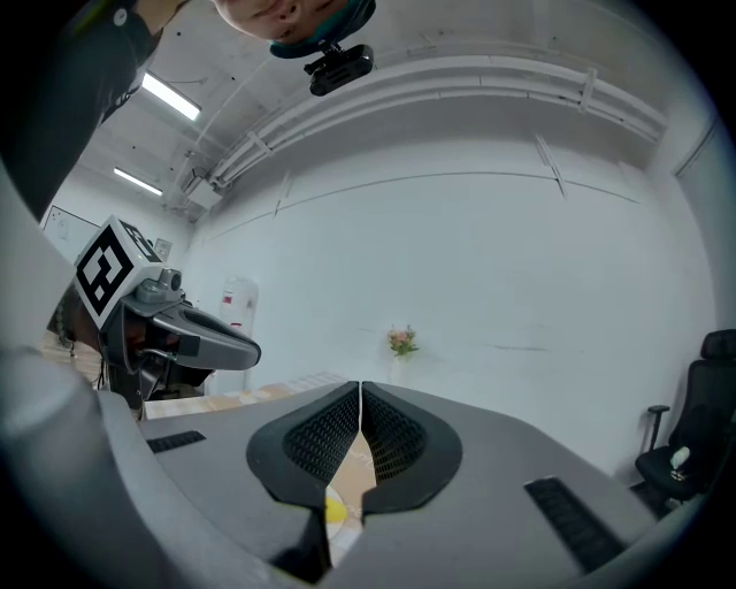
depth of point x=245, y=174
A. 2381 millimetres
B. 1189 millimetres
A
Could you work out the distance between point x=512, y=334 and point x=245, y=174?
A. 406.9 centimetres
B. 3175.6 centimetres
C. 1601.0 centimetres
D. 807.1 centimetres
A
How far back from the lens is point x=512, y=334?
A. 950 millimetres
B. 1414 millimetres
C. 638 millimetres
C
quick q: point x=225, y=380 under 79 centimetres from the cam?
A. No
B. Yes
A
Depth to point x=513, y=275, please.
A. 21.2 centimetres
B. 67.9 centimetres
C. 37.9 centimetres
B
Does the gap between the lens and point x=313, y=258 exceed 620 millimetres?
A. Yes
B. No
A
